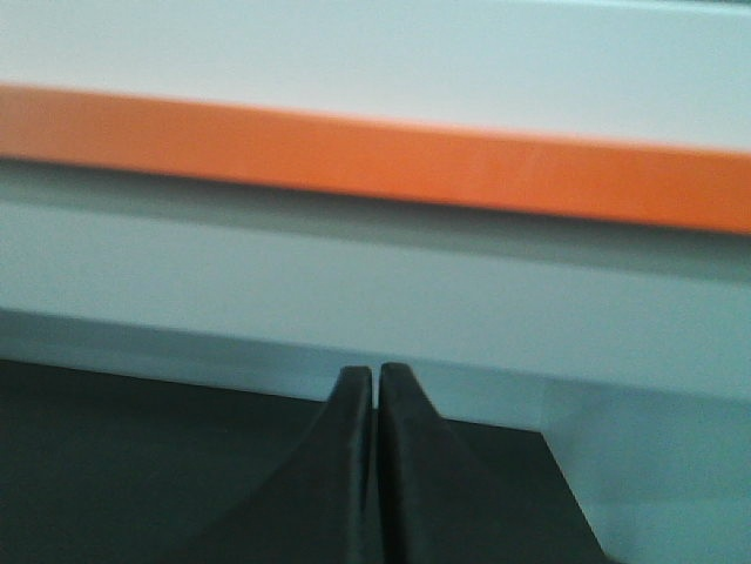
- tool tip to the orange bar seen at (697, 188) along axis: 9 cm
- lateral move to align with the orange bar seen at (697, 188): right by 11 cm
- Cam view up-or-down from the gripper's centerline for the orange bar seen at (697, 188): up
